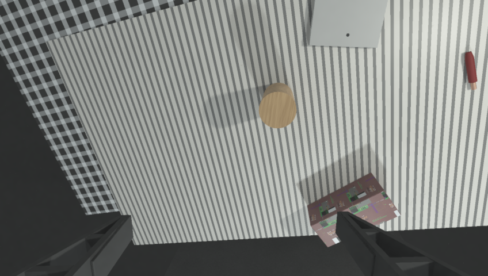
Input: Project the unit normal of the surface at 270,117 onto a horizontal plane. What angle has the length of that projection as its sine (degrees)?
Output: 0
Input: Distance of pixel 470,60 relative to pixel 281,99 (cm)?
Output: 25.4
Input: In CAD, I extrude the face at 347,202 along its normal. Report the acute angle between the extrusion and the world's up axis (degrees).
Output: 90
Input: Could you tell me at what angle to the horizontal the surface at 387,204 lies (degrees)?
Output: 0
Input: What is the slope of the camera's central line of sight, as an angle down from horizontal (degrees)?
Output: 68
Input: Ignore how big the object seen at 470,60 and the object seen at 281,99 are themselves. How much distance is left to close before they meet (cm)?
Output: 22.3
